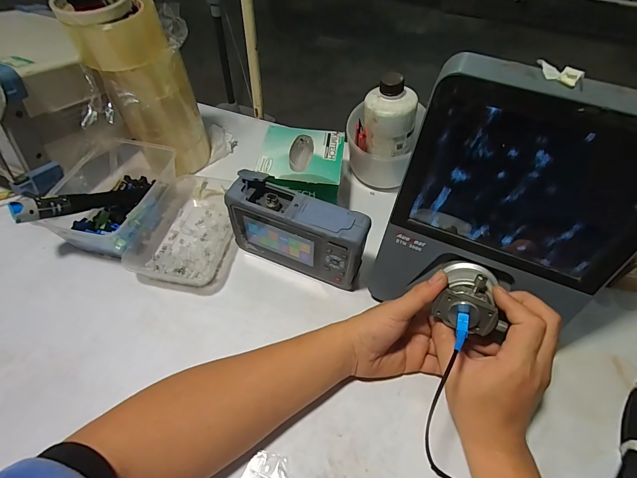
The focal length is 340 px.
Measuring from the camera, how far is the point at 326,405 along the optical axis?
35.6 centimetres

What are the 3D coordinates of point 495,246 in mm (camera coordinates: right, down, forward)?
(170, 7, 325)

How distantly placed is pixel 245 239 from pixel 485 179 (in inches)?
11.76

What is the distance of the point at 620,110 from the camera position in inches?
9.03

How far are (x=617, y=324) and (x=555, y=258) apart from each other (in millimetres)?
211

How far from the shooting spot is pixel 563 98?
240 millimetres

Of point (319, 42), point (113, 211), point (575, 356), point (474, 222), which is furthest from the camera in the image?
point (319, 42)

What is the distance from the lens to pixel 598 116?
23.7cm

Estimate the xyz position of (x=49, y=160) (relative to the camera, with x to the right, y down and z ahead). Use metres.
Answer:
(-0.360, -0.106, 0.452)

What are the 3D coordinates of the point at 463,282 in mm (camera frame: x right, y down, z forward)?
(140, 42, 325)

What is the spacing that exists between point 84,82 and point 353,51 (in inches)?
91.82

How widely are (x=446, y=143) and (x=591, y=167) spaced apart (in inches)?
4.28

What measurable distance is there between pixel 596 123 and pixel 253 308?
37.8cm

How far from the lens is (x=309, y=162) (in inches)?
18.97

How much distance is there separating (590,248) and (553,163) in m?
0.086

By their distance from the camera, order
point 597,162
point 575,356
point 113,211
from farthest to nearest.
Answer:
point 113,211
point 575,356
point 597,162

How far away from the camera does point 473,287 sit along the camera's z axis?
1.034 feet

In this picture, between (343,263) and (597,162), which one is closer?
(597,162)

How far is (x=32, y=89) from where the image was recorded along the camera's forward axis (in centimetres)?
40.5

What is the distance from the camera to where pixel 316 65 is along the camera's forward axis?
2.281 m

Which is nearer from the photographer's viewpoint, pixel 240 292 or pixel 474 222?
pixel 474 222

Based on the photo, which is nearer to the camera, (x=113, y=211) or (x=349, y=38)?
(x=113, y=211)

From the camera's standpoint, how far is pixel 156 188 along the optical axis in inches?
18.81
